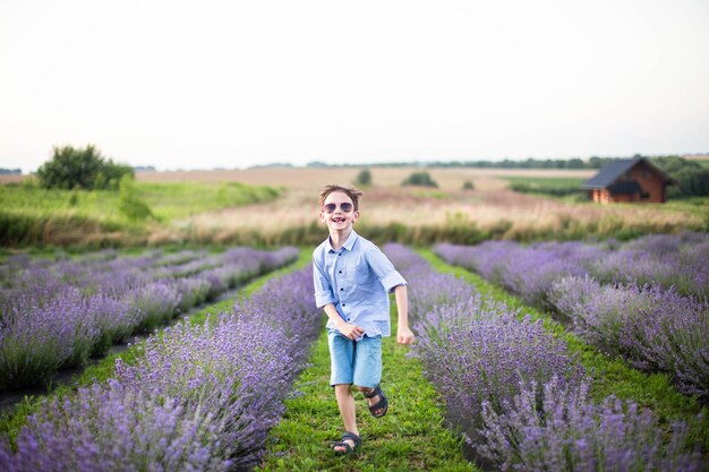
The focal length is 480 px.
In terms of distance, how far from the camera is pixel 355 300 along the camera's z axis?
109 inches

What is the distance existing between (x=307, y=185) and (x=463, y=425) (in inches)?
1438

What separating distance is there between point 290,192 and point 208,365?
33.3 metres

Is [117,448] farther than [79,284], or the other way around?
[79,284]

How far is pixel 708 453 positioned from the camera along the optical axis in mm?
2471

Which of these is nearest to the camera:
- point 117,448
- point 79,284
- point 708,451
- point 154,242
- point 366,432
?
point 117,448

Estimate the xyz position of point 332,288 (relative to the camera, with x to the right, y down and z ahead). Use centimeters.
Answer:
(-13, 31, 286)

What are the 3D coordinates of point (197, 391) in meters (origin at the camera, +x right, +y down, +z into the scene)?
(-0.86, 0.86, 2.62)

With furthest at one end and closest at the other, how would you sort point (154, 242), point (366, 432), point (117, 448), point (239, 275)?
point (154, 242) > point (239, 275) > point (366, 432) > point (117, 448)

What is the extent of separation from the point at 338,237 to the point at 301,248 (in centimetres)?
1472

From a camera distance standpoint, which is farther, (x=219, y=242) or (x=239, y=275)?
(x=219, y=242)

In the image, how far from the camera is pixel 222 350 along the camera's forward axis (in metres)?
2.91

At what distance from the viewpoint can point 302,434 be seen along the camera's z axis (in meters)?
3.11

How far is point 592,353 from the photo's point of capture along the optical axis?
4.34m

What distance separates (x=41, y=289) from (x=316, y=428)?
4505mm

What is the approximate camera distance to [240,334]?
10.3ft

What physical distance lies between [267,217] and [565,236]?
34.6 ft

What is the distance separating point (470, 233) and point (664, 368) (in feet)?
44.1

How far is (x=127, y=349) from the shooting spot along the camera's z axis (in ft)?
16.1

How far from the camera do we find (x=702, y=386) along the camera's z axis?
122 inches

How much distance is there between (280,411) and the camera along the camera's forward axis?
3004mm

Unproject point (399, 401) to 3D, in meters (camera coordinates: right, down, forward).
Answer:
(0.35, 1.30, 3.74)

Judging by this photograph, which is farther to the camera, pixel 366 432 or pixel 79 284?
pixel 79 284
